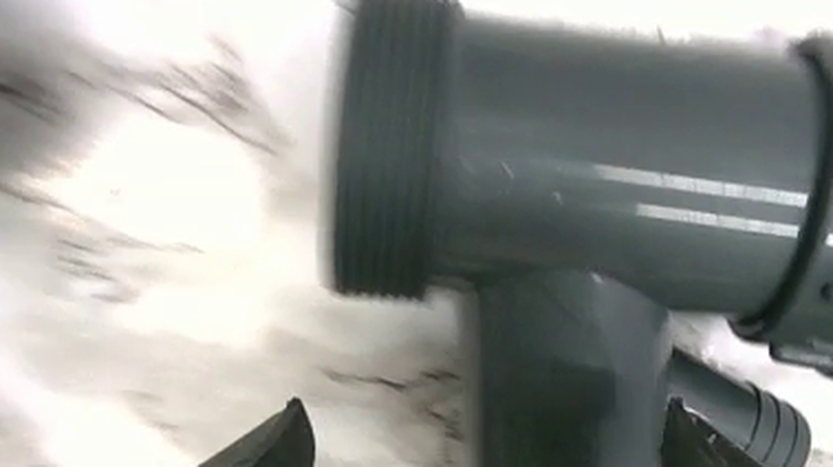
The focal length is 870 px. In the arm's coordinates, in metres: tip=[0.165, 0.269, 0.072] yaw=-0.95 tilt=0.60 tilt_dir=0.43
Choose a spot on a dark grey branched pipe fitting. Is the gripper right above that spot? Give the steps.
Dark grey branched pipe fitting: pixel (587, 181)
Spot straight below the gripper: (479, 408)
Offset right in the image ≈ 0.018 m
Offset up in the image ≈ 0.044 m
Image right, in the arm's axes = (cos(yaw), sin(yaw)) = (cos(-0.95), sin(-0.95)) = (0.582, -0.813)
Image up, in the arm's axes = (-sin(yaw), cos(yaw)) = (0.813, 0.582)
Move = offset right × image right + offset up × image up = 0.018 × (0.582, -0.813) + 0.044 × (0.813, 0.582) = (0.046, 0.011) m
Target = tip + move = (0.165, 0.269) + (0.046, 0.011) = (0.211, 0.280) m
Distance to move = √(0.046² + 0.011²) = 0.047 m
Lined up (within 0.02 m)? 0.047 ≥ 0.02, so no
